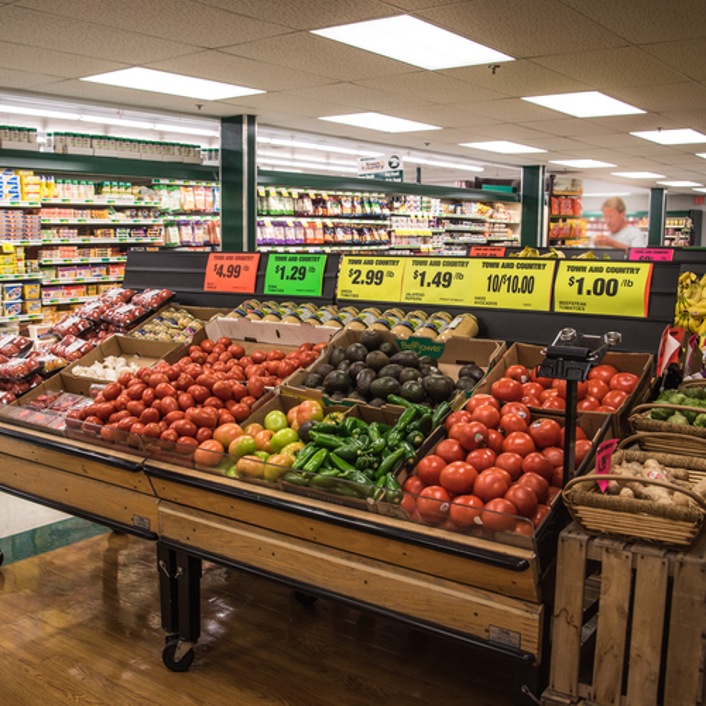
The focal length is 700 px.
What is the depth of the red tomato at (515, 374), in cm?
276.4
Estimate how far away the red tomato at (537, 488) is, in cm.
208.0
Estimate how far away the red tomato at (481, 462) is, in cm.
220.3
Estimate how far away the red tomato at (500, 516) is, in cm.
188.5
